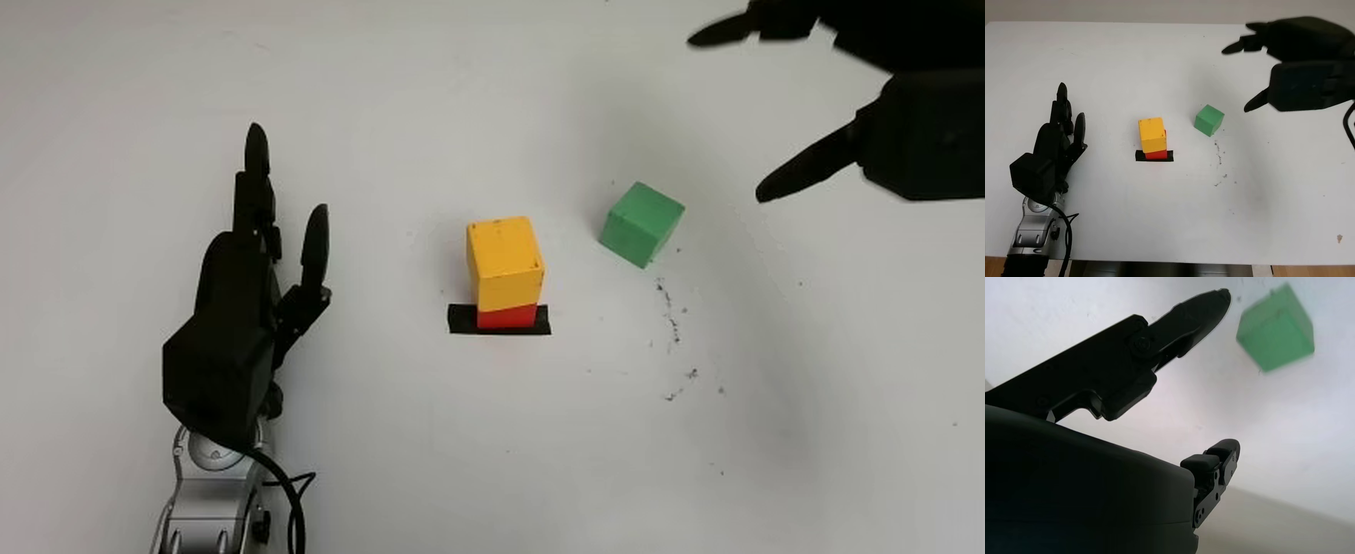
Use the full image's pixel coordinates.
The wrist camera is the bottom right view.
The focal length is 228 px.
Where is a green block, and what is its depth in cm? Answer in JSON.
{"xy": [1276, 328], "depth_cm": 18.8}
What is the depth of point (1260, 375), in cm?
29.4
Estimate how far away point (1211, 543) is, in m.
0.693
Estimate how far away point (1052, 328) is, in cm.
36.1
